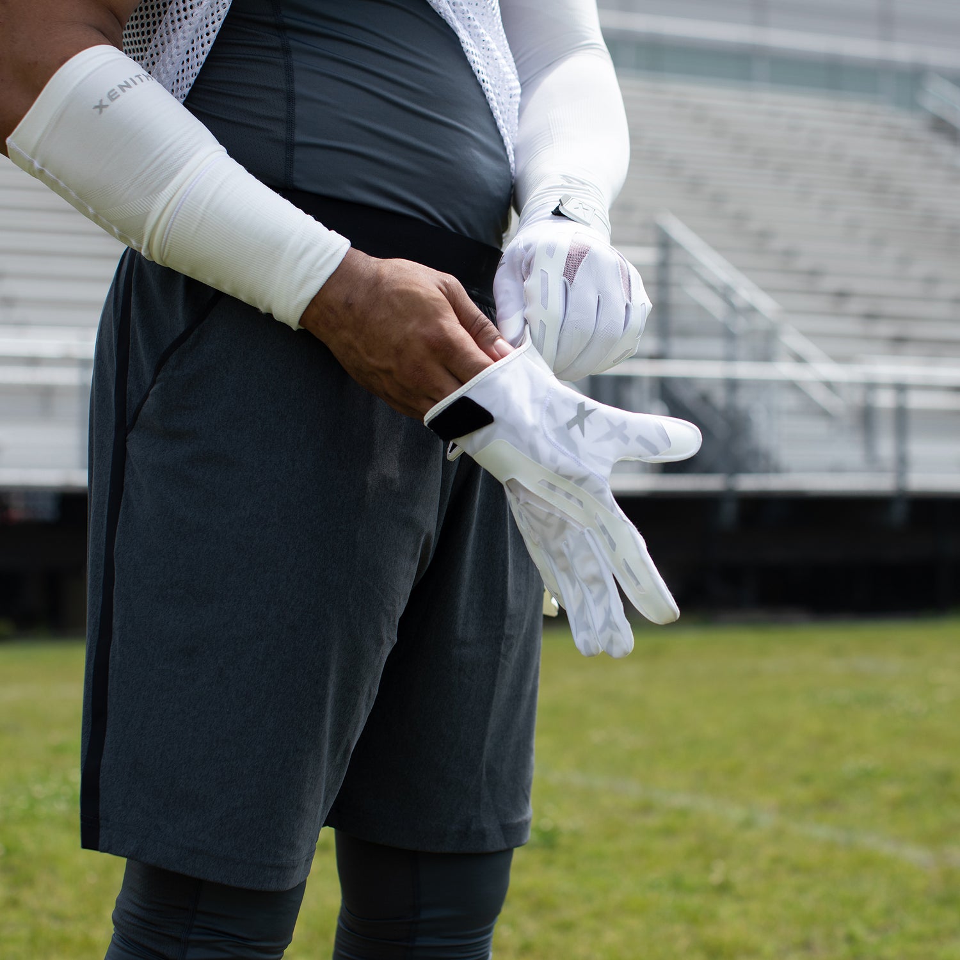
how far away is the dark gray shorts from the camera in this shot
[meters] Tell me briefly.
1.110 metres, roughly.
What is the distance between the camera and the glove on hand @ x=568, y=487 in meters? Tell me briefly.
Somewhere near 1.094 metres.
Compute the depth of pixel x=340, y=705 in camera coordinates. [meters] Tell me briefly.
Roughly 1.133 metres from the viewpoint.
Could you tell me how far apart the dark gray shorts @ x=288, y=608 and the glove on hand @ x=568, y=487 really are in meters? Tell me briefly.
Estimated: 0.199 metres.
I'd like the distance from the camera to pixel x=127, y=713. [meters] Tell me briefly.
It's 1.103 metres away.
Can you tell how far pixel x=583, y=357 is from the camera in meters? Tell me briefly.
Its depth is about 1.168 metres.
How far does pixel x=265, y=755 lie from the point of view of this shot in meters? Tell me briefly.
About 1.099 metres.
